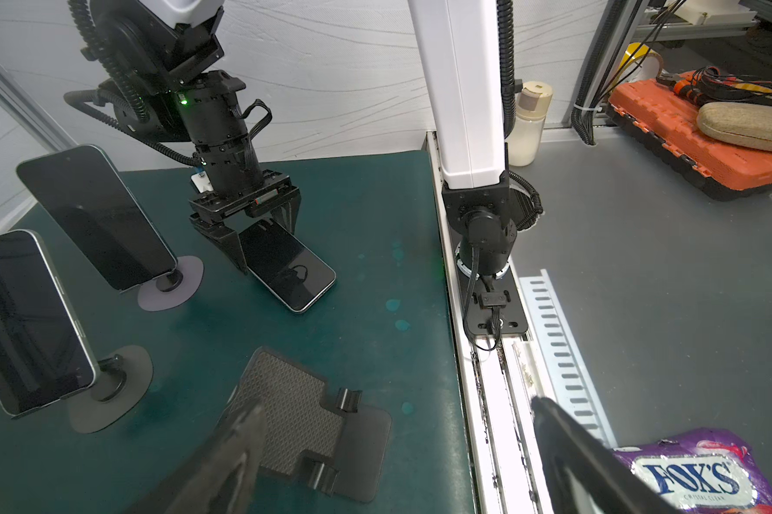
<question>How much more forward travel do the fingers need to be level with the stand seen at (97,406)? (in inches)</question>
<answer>5.8 in</answer>
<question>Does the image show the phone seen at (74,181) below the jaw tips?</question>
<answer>No</answer>
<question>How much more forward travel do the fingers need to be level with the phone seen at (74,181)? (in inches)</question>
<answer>9.0 in</answer>
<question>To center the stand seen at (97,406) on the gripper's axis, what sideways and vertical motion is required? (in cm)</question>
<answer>Left 32.4 cm / down 19.3 cm</answer>
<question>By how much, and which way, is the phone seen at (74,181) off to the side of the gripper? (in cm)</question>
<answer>Left 32.7 cm</answer>
